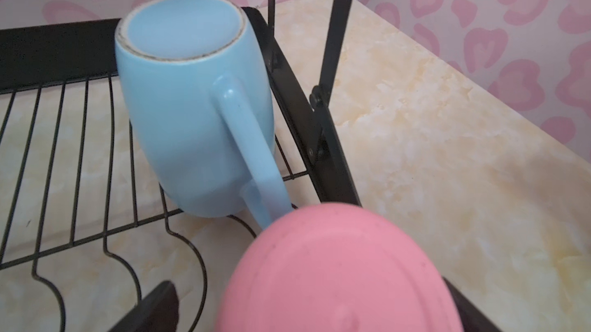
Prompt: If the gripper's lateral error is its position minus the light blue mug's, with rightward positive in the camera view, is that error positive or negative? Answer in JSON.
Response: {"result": "positive"}

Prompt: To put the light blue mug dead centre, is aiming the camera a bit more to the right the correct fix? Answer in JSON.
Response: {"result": "no"}

